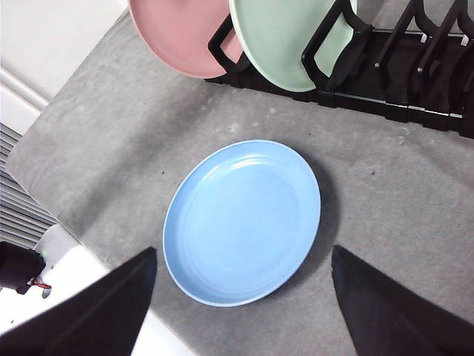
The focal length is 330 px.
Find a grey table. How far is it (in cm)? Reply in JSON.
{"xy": [415, 186], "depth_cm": 33.0}
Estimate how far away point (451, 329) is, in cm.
7.1
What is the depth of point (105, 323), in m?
0.086
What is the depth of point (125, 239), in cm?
47.6
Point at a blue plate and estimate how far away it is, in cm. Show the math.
Position in the image: (242, 221)
Opposite edges: (183, 290), (300, 156)
Span in pixels = √((300 - 183)² + (290 - 156)²) = 178 px
Physical span ≈ 19.5 cm
Distance = focal length × physical span / span in pixels = 330 × 19.5 / 178 = 36.2 cm
